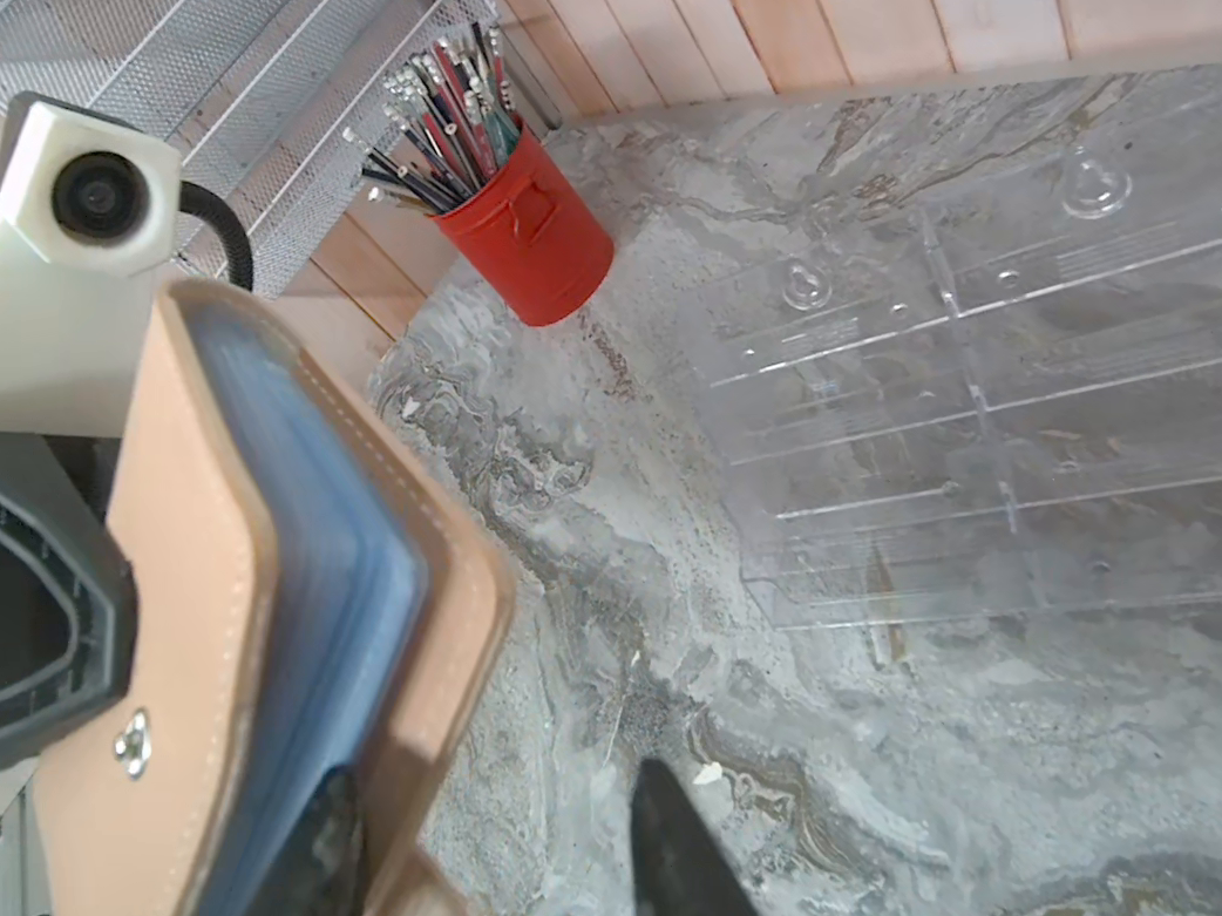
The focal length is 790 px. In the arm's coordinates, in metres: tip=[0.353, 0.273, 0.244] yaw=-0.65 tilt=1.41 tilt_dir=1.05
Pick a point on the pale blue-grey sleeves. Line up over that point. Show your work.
Pale blue-grey sleeves: at (348, 556)
Spot straight below the gripper: (506, 809)
Gap right in the image ≈ -0.003 m
Gap up in the image ≈ 0.019 m
Image right, in the arm's axes = (cos(yaw), sin(yaw)) = (cos(-0.65), sin(-0.65)) = (0.796, -0.605)
Image up, in the arm's axes = (-sin(yaw), cos(yaw)) = (0.605, 0.796)
Move = gap right · image right + gap up · image up = -0.003 · (0.796, -0.605) + 0.019 · (0.605, 0.796) = (0.009, 0.017) m
New position = tip + move = (0.353, 0.273) + (0.009, 0.017) = (0.362, 0.290) m
Length of the move = √(0.009² + 0.017²) = 0.019 m
Already lined up (within 0.02 m)? 0.019 < 0.02, so yes
